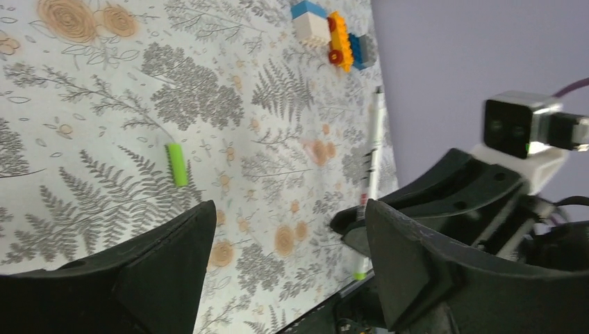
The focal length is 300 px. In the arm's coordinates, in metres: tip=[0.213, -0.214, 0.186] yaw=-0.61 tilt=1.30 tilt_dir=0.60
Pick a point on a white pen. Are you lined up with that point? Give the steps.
White pen: at (371, 159)
Where the gripper would land if lowered vertically: (131, 224)
Gap right in the picture ≈ 0.044 m
Gap up in the picture ≈ 0.031 m
Picture right, in the arm's axes = (cos(yaw), sin(yaw)) = (cos(-0.61), sin(-0.61)) = (0.820, -0.573)
Picture up, in the arm's axes = (-sin(yaw), cos(yaw)) = (0.573, 0.820)
Move = gap right · picture right + gap up · picture up = 0.044 · (0.820, -0.573) + 0.031 · (0.573, 0.820) = (0.054, 0.000) m
Goal = tip + move = (0.213, -0.214) + (0.054, 0.000) = (0.267, -0.214) m
Length of the move = √(0.054² + 0.000²) = 0.054 m
Lined up (within 0.02 m)? 0.054 ≥ 0.02, so no
